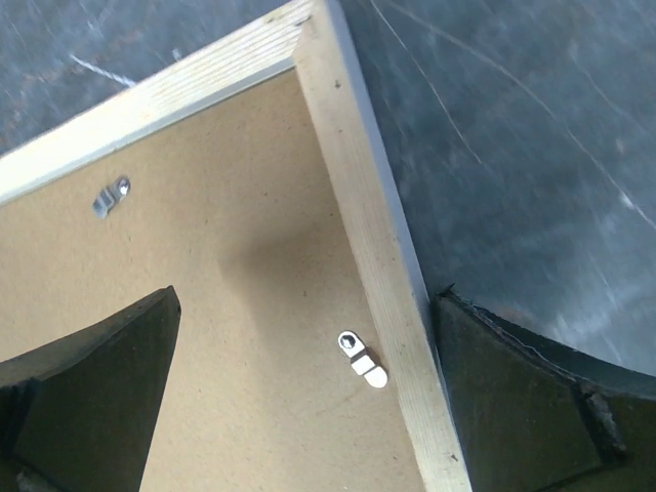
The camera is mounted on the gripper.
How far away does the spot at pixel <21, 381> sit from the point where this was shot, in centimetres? 6.9 cm
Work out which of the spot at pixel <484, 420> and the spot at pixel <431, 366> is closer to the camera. the spot at pixel <484, 420>
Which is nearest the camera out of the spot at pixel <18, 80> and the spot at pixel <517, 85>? the spot at pixel <517, 85>
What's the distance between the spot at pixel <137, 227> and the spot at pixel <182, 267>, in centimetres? 2.7 cm
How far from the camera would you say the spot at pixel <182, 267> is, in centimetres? 18.1 cm
